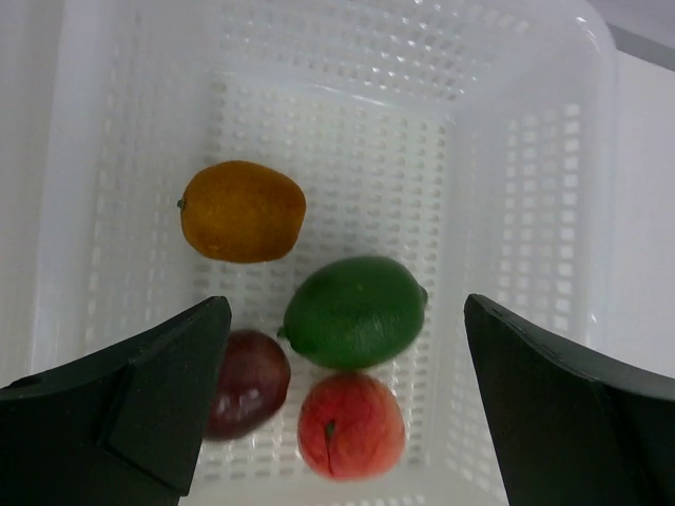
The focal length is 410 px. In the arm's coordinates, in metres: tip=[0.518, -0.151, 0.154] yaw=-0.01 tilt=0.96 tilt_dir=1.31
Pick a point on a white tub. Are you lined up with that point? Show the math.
White tub: at (527, 158)
Where the gripper would land if lowered vertically: (293, 294)
Offset right in the image ≈ 0.145 m
Offset up in the image ≈ 0.084 m
Image right, in the arm's axes = (cos(yaw), sin(yaw)) = (cos(-0.01), sin(-0.01)) = (1.000, -0.010)
Image up, in the arm's axes = (-sin(yaw), cos(yaw)) = (0.010, 1.000)
Move = offset right × image right + offset up × image up = 0.145 × (1.000, -0.010) + 0.084 × (0.010, 1.000) = (0.146, 0.083) m
Goal = tip + move = (0.518, -0.151) + (0.146, 0.083) = (0.664, -0.068) m
Distance to move = √(0.146² + 0.083²) = 0.168 m
Lined up (within 0.02 m)? 0.168 ≥ 0.02, so no
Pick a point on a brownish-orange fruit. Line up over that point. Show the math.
Brownish-orange fruit: at (244, 211)
Where the gripper would land if lowered vertically: (293, 294)
Offset right in the image ≈ -0.029 m
Offset up in the image ≈ 0.045 m
Image right, in the arm's axes = (cos(yaw), sin(yaw)) = (cos(-0.01), sin(-0.01)) = (1.000, -0.010)
Image up, in the arm's axes = (-sin(yaw), cos(yaw)) = (0.010, 1.000)
Move = offset right × image right + offset up × image up = -0.029 × (1.000, -0.010) + 0.045 × (0.010, 1.000) = (-0.029, 0.045) m
Goal = tip + move = (0.518, -0.151) + (-0.029, 0.045) = (0.489, -0.106) m
Distance to move = √((-0.029)² + 0.045²) = 0.054 m
Lined up before the move (within 0.02 m)? 0.054 ≥ 0.02, so no
